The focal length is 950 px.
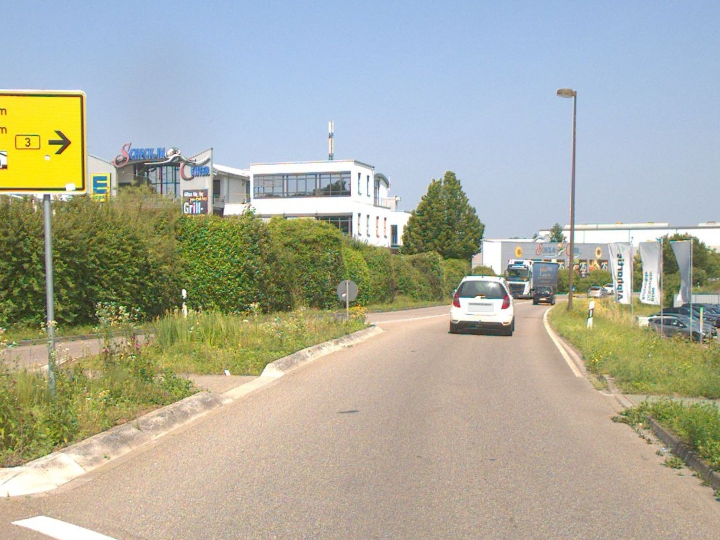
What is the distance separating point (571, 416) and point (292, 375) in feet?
16.5

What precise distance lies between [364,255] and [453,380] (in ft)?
117

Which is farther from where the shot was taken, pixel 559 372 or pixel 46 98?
pixel 559 372

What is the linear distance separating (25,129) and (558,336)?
17.3 m

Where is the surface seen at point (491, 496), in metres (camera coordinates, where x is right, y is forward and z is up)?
(0.94, 6.84, -1.54)

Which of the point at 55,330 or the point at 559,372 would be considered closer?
the point at 559,372

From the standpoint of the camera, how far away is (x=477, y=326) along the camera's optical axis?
28.5 meters

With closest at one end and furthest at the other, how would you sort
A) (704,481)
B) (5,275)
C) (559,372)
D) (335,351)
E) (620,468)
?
(704,481)
(620,468)
(559,372)
(335,351)
(5,275)

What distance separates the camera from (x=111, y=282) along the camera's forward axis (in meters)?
26.8

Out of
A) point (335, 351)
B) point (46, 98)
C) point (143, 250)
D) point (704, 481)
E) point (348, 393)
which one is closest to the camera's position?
point (704, 481)

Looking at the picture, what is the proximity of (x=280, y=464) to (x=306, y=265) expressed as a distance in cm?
3372

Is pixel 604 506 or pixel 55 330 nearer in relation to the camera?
pixel 604 506

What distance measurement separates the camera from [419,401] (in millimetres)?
11708

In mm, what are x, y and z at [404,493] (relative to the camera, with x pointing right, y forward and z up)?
(324, 6930, -1547)

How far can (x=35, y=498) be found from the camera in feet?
21.9

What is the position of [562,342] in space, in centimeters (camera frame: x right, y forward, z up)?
(483, 2286, -164)

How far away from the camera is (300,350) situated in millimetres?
17047

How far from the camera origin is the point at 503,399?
12.0m

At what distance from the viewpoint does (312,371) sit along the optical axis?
15.0 meters

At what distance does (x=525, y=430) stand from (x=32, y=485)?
4.88 meters

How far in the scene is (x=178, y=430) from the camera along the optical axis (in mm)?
9542

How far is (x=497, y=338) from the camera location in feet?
77.5

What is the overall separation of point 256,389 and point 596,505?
680 centimetres
